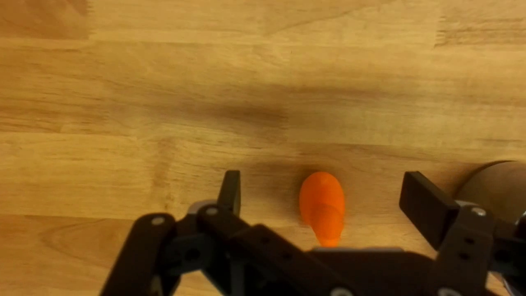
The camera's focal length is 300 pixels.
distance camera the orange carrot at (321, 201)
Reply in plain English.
In camera coordinates, the orange carrot at (321, 201) has a depth of 227 millimetres.
